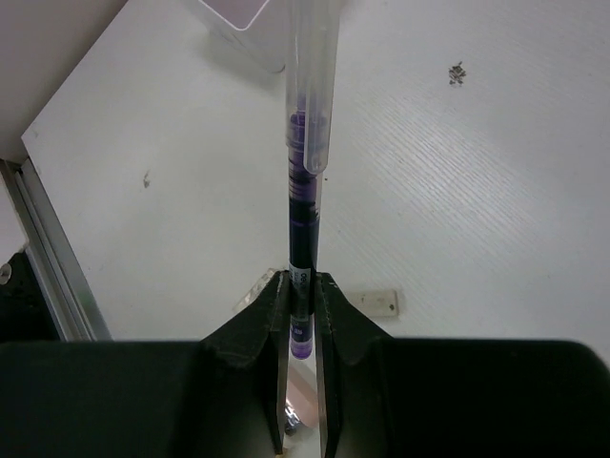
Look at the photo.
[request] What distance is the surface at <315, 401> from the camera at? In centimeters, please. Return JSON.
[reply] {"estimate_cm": 29.7}
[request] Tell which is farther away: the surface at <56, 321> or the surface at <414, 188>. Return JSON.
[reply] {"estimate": "surface at <56, 321>"}
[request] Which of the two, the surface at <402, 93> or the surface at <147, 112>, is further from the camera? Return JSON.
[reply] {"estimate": "surface at <147, 112>"}
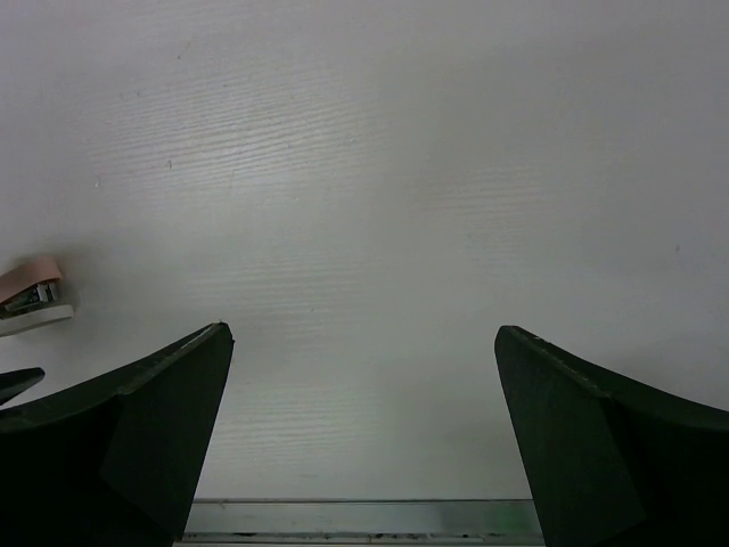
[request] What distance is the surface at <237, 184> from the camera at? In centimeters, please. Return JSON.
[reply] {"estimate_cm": 28.0}
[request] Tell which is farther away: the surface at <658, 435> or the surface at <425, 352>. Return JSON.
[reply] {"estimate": "surface at <425, 352>"}
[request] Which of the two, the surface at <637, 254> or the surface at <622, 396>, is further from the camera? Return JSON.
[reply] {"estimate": "surface at <637, 254>"}
